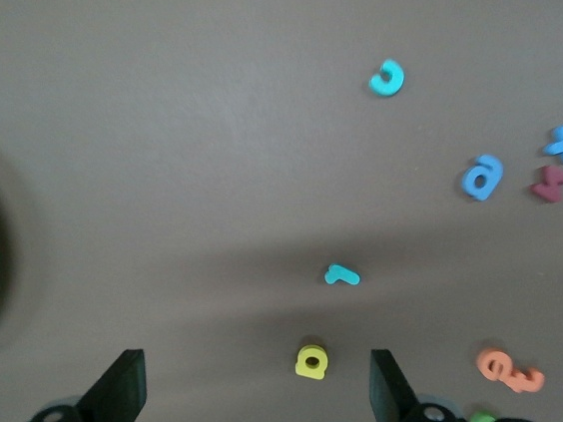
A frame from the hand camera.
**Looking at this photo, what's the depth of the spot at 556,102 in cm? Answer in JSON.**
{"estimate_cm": 30.2}

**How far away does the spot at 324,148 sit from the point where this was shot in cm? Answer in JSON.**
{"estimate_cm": 30.2}

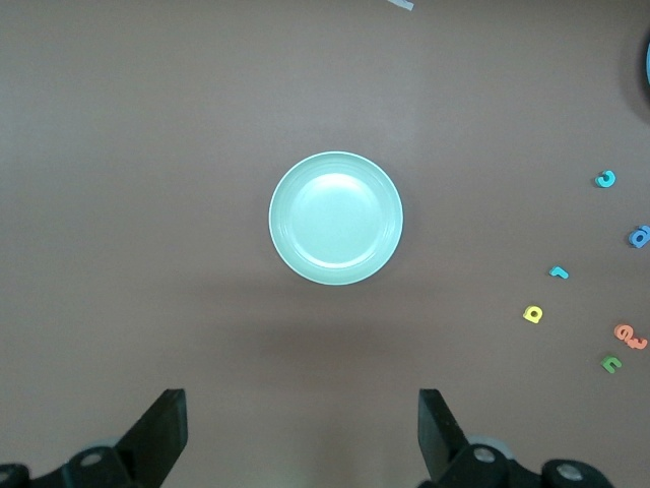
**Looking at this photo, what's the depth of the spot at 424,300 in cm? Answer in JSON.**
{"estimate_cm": 62.3}

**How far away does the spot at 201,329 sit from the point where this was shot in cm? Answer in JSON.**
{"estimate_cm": 63.2}

